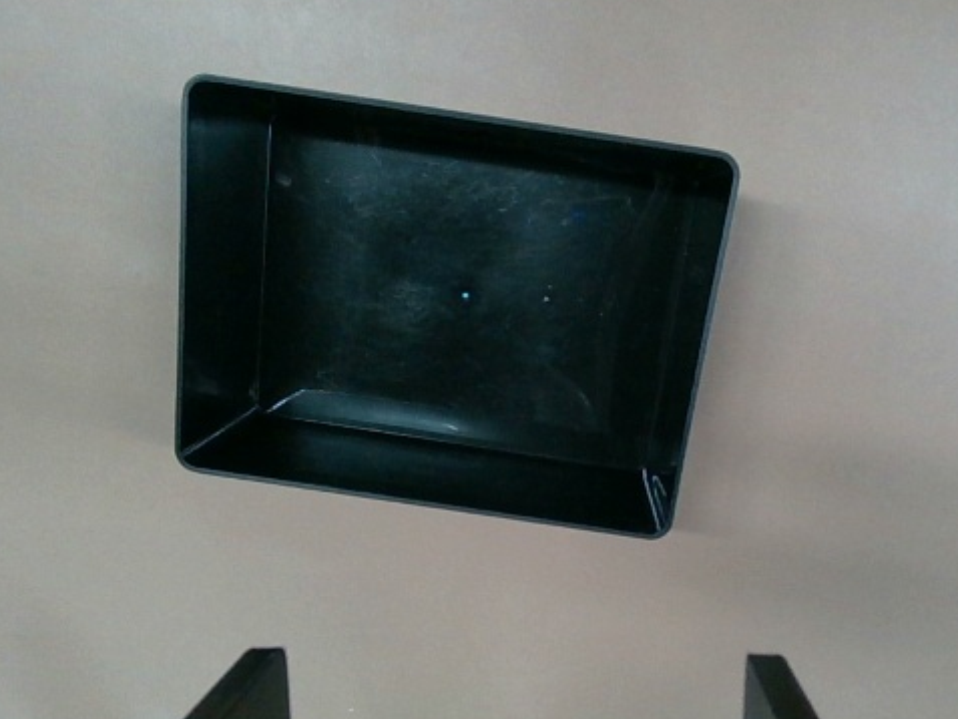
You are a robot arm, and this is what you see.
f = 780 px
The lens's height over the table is 22 inches.
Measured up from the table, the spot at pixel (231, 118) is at 2 inches.
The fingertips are 16 inches off the table.
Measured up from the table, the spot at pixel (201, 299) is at 3 inches.
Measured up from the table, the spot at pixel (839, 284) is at 0 inches.
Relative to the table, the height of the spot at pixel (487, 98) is 0 inches.
